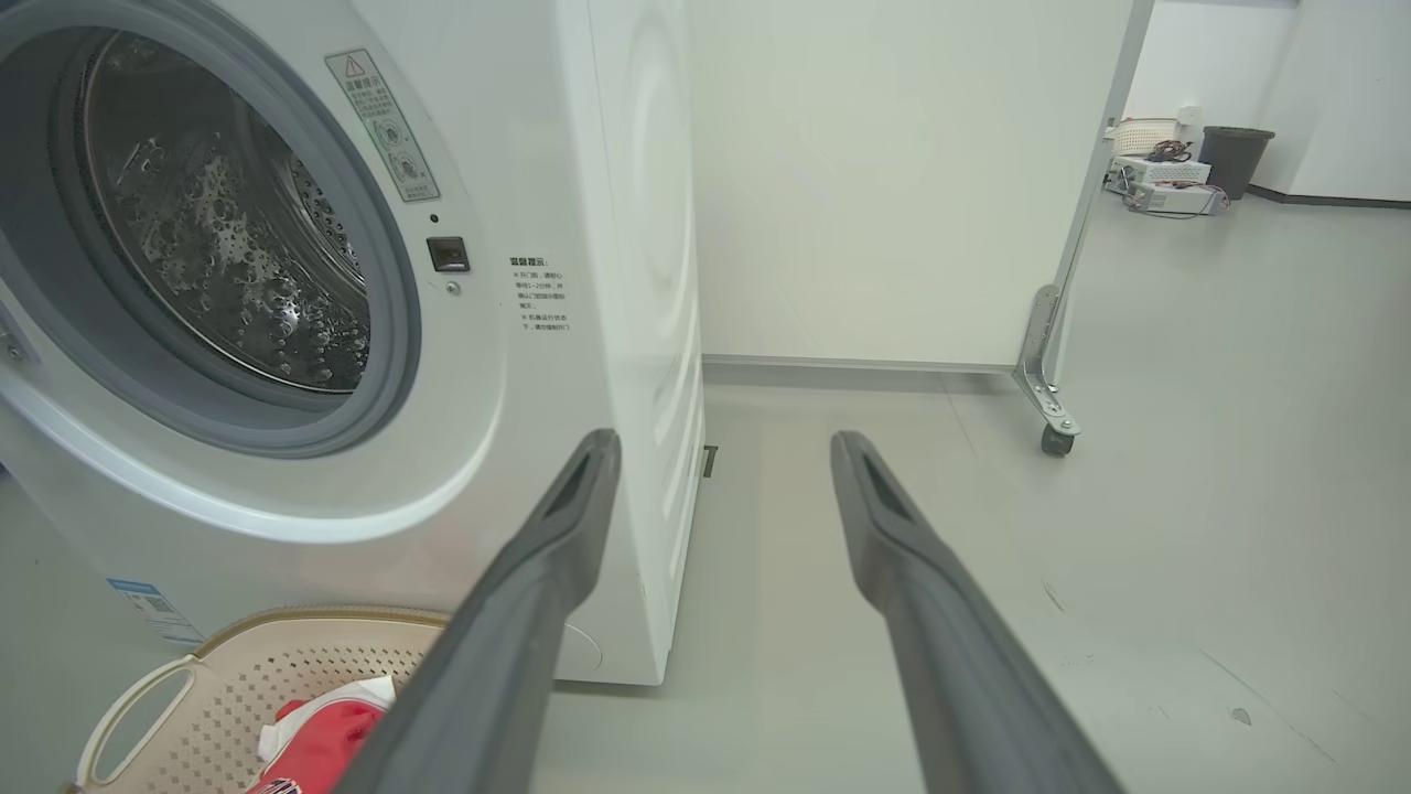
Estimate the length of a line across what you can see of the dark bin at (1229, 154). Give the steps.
True size ≈ 24.1 cm
Endpoints: (1203, 141), (1255, 168)
Size in pixels = sqrt((1255 - 1203)^2 + (168 - 141)^2) = 59 px
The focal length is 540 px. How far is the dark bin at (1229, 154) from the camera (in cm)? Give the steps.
Distance from the camera = focal length * true size / size in pixels = 540 * 24.1 / 59 = 220.6 cm
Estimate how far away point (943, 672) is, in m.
0.060
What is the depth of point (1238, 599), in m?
0.593
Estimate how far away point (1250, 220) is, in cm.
197.9
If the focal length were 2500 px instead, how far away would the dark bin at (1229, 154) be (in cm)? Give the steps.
Distance from the camera = focal length * true size / size in pixels = 2500 * 24.1 / 59 = 1021.2 cm
